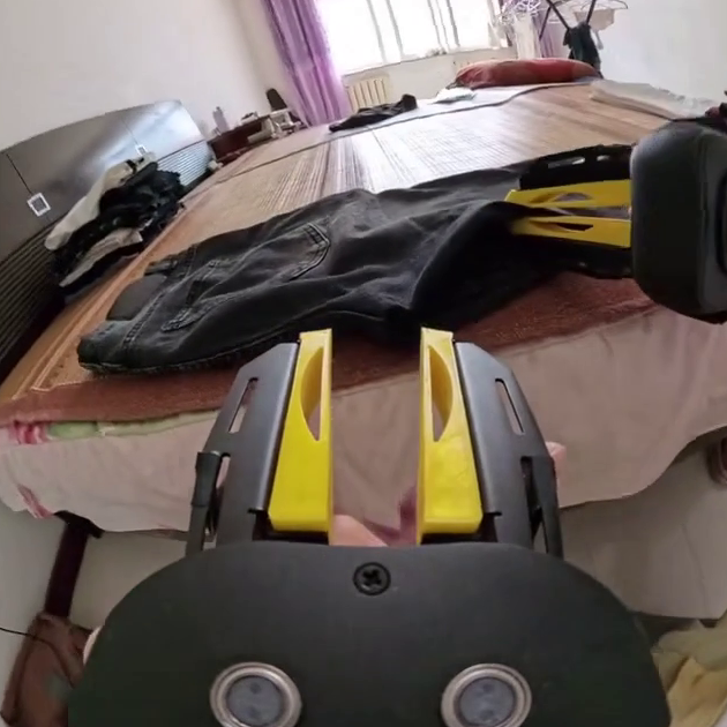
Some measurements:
<question>For point (576, 436) and point (143, 190), which is farther from the camera?</question>
<answer>point (143, 190)</answer>
<question>Please estimate how far point (143, 190) lies from point (402, 462).</question>
<answer>around 138.2 centimetres</answer>
<question>Which is nearer to the camera, would you say: point (402, 462) or point (263, 312)?</question>
<answer>point (402, 462)</answer>
<question>Of point (301, 91) and point (331, 291), which has the smaller depth?</question>
<answer>point (331, 291)</answer>
<question>How far back from the lens is point (143, 158)?</question>
<answer>around 106.6 centimetres</answer>
<question>Give me the direct distance from point (143, 158) to point (331, 291).</question>
<answer>around 139.7 centimetres</answer>
